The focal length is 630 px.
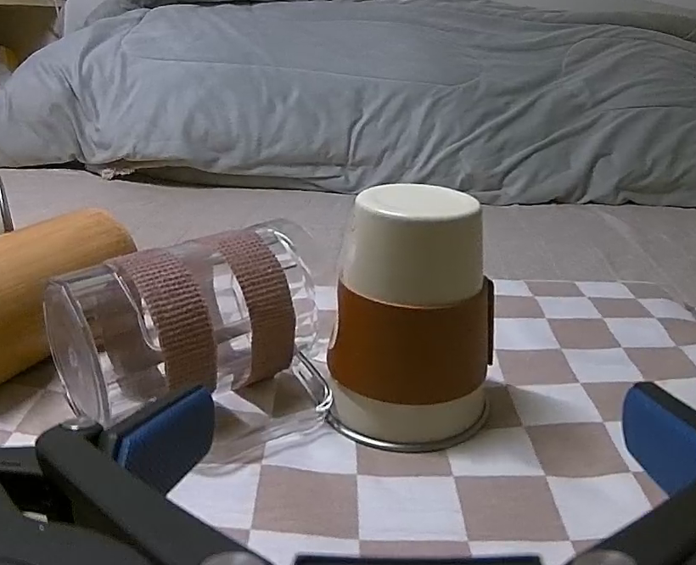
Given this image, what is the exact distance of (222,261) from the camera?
11.24 inches

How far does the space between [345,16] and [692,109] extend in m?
0.690

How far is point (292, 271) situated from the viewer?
300 mm

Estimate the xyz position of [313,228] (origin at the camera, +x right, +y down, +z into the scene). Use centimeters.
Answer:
(-4.6, -7.1, 83.8)

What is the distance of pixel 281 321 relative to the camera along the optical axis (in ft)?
0.961

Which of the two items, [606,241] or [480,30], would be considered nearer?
[606,241]

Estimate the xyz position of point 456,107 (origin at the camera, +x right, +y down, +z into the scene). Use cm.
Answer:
(17.8, -29.2, 101.3)

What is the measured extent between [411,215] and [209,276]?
0.094 metres

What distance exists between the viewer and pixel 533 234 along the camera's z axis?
0.851m

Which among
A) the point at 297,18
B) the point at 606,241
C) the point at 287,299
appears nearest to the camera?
the point at 287,299

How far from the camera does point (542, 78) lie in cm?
108.1

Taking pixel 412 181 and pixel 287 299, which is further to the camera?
pixel 412 181

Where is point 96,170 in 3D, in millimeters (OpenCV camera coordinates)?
(-430, -180, 998)

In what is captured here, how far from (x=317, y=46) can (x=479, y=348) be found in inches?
35.29

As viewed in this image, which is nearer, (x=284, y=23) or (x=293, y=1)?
(x=284, y=23)

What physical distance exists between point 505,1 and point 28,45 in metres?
1.123

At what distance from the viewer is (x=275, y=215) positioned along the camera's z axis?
885 mm

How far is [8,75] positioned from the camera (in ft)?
3.992

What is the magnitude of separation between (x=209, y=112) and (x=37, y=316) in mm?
739

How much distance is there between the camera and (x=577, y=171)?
100.6cm

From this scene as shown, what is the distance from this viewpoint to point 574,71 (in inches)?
43.13

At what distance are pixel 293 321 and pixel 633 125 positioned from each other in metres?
0.948

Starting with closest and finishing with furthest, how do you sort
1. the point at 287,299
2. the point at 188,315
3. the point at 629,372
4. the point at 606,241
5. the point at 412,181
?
the point at 188,315
the point at 287,299
the point at 629,372
the point at 606,241
the point at 412,181
